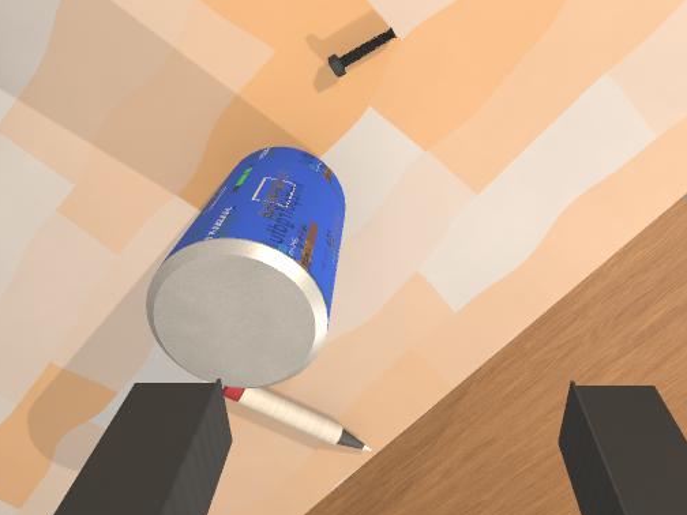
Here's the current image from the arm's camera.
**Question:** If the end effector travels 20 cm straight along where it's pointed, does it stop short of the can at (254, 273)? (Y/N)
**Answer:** N

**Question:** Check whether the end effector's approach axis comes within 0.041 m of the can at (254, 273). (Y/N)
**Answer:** N

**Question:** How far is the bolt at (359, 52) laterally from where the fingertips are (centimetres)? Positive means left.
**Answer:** +1.9

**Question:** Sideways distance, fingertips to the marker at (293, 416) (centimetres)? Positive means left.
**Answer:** +7.1

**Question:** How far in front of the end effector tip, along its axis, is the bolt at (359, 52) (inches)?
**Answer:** 8.3

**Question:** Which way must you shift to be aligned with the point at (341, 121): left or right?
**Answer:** left

